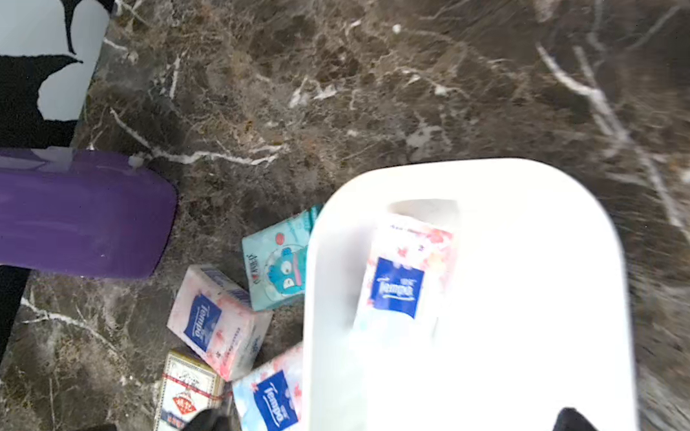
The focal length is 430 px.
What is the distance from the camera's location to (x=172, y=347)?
378mm

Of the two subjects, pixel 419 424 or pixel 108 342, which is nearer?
pixel 419 424

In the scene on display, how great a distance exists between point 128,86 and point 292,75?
20.8 cm

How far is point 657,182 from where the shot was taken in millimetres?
231

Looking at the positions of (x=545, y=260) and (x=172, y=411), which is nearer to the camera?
(x=545, y=260)

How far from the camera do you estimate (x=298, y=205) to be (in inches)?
13.70

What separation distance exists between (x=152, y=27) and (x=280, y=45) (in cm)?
17.1

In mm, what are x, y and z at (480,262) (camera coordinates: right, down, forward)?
(88, 27, 274)

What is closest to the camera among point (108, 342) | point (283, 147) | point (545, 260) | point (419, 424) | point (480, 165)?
point (480, 165)

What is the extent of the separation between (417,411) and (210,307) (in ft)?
0.543

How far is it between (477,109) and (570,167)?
0.226 ft

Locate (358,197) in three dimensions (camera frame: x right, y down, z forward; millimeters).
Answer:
(10, -11, 262)

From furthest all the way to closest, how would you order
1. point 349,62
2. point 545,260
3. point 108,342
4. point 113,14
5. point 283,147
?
point 113,14 > point 108,342 > point 283,147 > point 349,62 > point 545,260

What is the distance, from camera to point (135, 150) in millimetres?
448

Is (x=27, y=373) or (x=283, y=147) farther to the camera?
(x=27, y=373)

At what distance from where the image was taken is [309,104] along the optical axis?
0.350 meters

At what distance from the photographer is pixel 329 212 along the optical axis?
257 millimetres

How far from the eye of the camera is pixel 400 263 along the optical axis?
26.5 cm

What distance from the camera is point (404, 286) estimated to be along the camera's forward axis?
0.263m

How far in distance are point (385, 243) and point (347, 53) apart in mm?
152

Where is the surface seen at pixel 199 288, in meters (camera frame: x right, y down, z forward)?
(-0.109, 0.050, 0.349)

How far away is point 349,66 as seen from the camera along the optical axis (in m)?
0.335

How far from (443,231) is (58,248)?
0.945 feet
